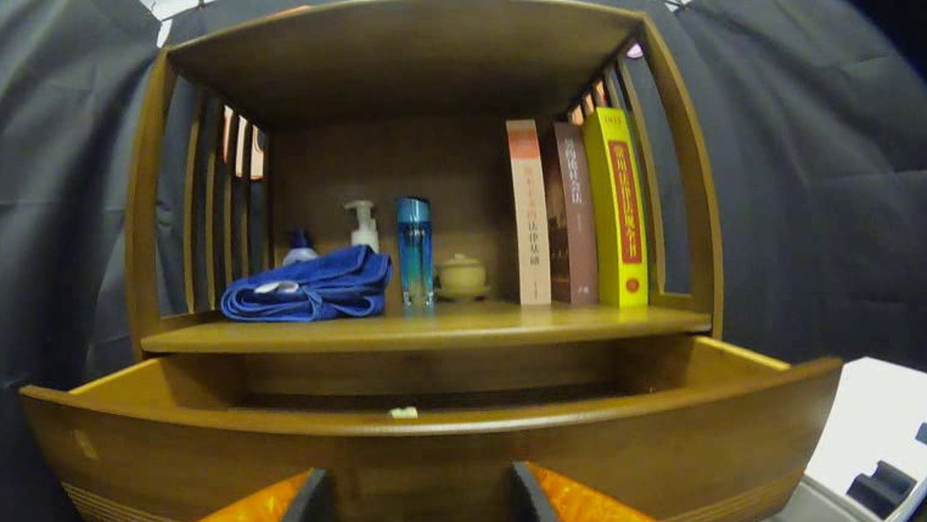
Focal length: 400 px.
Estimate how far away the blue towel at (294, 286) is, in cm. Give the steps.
True size ~ 19.8 cm
Opposite edges: (225, 292), (389, 278)
Size in the image = sqrt((389 - 225)**2 + (292 - 278)**2) = 165 px
Depth = focal length * true size / size in the image = 400 * 19.8 / 165 = 48.0 cm
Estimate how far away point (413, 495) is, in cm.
15.9
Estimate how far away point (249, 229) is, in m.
0.596
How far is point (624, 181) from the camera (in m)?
0.400
